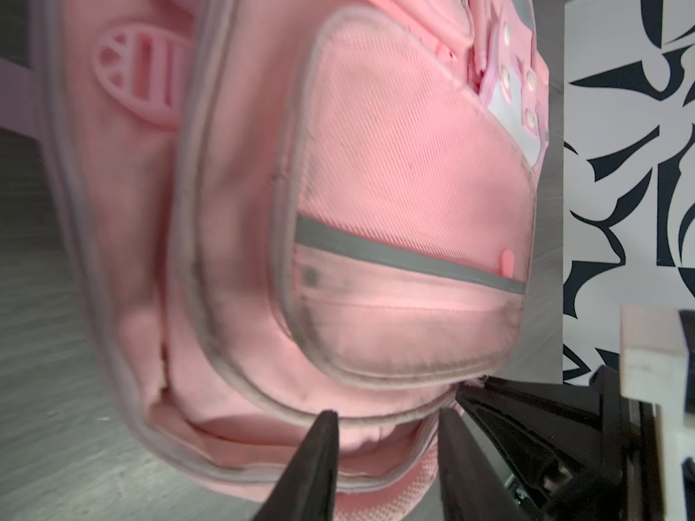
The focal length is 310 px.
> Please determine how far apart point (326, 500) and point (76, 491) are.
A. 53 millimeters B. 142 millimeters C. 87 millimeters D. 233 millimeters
B.
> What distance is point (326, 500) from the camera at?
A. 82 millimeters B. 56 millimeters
A.
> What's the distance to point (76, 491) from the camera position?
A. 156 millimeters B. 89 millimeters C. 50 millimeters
A.
